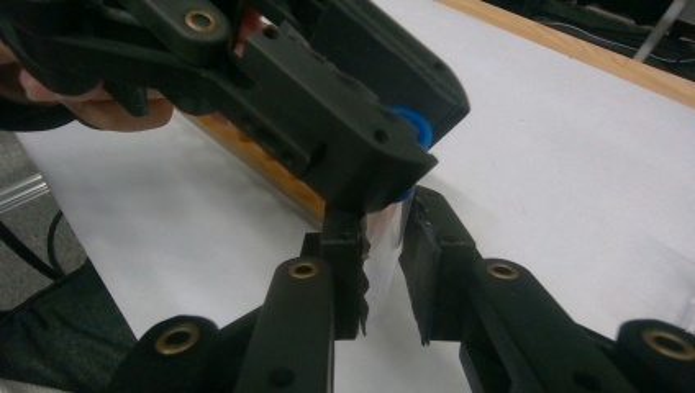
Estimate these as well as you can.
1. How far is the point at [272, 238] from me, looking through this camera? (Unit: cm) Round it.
Approximately 25 centimeters.
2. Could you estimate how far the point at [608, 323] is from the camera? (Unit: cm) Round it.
Approximately 22 centimeters.
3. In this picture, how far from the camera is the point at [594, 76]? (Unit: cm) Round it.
Approximately 39 centimeters.
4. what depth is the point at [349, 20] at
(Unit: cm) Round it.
Approximately 9 centimeters.
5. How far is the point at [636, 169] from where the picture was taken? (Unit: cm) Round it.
Approximately 30 centimeters.
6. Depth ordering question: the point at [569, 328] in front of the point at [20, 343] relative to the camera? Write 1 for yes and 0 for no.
1
